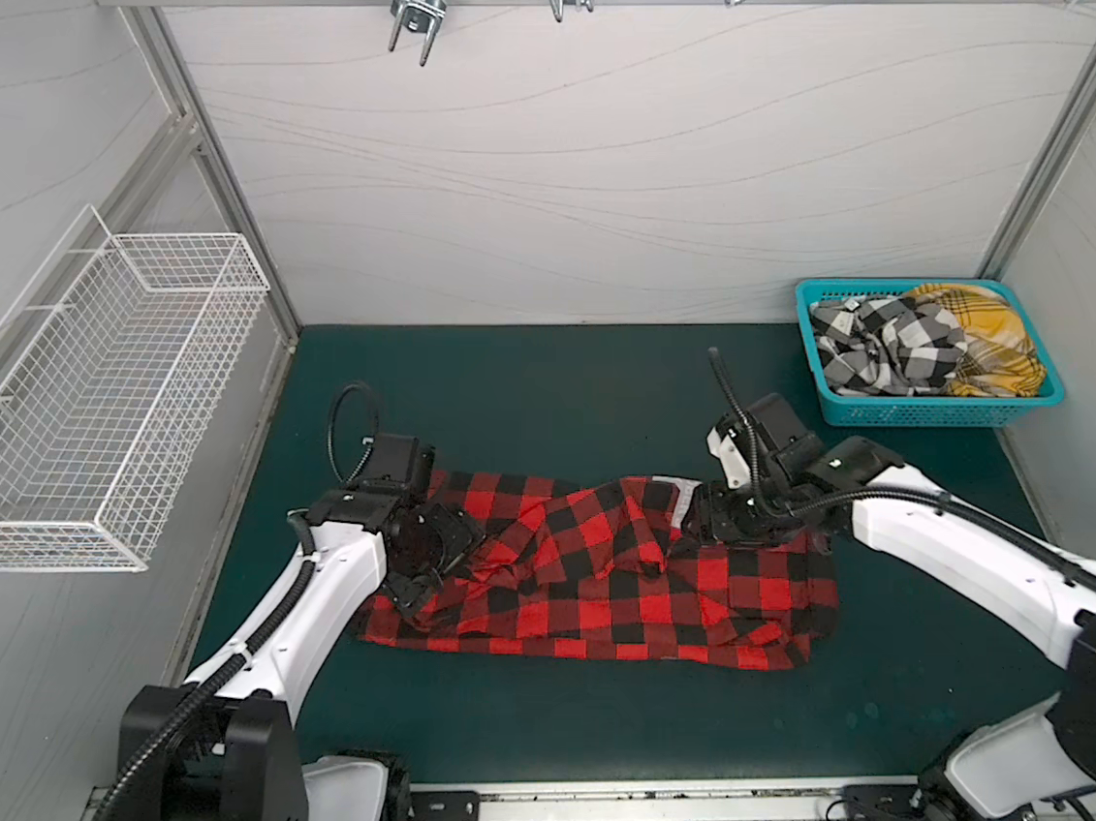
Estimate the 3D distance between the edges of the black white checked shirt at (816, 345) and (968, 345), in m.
0.22
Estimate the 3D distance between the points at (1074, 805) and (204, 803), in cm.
80.2
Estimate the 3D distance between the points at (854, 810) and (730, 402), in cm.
47.1
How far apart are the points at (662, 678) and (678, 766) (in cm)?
9.7
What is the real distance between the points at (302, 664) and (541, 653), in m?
0.43
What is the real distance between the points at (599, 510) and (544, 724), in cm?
27.5
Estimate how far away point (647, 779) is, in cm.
78.7
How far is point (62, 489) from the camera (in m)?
0.66
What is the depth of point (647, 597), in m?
0.91
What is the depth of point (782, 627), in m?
0.88
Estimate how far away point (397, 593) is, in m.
0.77
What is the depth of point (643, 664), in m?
0.86
